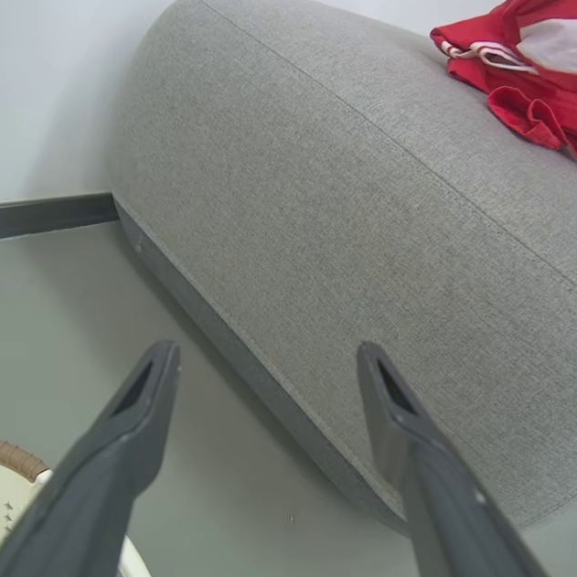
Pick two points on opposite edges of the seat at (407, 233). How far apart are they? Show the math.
Real size ≈ 34.7 cm
Edge pixels: (299, 443), (480, 94)
Apparent size = √((480 − 299)² + (443 − 94)²) = 393 px
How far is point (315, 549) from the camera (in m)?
0.45
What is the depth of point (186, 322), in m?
0.57
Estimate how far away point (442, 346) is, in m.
0.30
